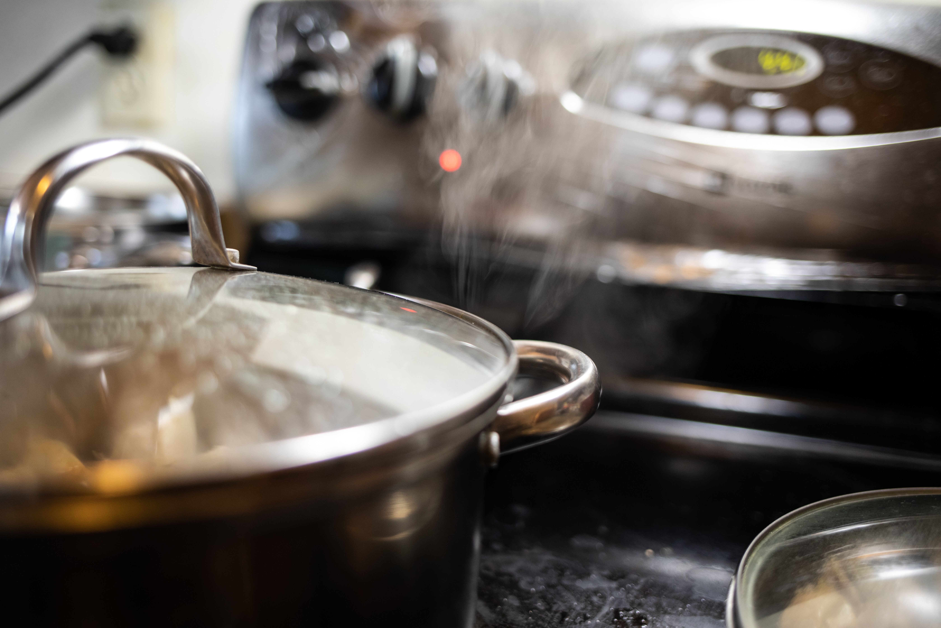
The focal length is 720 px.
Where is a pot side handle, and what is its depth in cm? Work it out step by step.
Pixel: (550, 402)
Edge pixels: (494, 461), (583, 353)
Size in pixels = sqrt((583 - 494)^2 + (461 - 353)^2) = 140 px
Real size ≈ 6.3 cm
Distance = focal length * real size / size in pixels = 720 * 6.3 / 140 = 32.4 cm
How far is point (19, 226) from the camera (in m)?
0.296
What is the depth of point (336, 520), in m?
0.253
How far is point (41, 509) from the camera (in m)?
0.224
